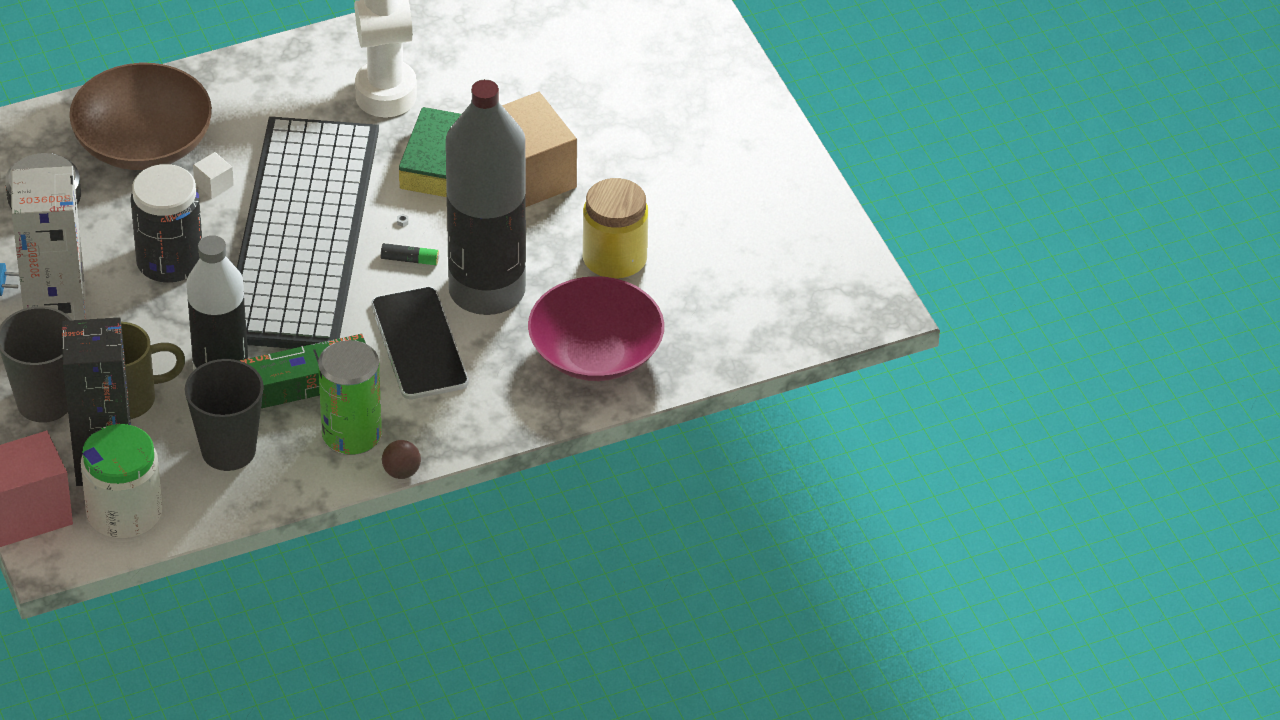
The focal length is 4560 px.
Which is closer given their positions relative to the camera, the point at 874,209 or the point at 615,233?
the point at 615,233

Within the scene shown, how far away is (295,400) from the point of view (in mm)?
5060

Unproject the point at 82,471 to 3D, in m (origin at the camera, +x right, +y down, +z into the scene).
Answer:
(-0.596, 0.119, 4.873)

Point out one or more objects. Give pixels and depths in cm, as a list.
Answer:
- bottle (486,205): 502.8 cm
- cube (213,175): 525.5 cm

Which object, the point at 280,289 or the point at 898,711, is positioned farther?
the point at 898,711

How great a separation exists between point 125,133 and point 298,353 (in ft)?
1.450

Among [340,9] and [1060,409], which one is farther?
[340,9]

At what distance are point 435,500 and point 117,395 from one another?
1.280 m

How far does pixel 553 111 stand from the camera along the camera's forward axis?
5268 mm

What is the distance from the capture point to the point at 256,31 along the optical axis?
6730 mm

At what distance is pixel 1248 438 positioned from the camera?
20.377ft

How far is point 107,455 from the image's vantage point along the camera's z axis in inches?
191.44

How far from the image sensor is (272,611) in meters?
5.973

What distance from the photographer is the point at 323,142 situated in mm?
5317

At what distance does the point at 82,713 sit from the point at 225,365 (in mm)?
1028

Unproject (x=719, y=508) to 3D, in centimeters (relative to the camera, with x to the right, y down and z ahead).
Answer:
(10.7, 19.9, 610.9)

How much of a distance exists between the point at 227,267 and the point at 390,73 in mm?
461

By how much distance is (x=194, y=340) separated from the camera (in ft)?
16.534
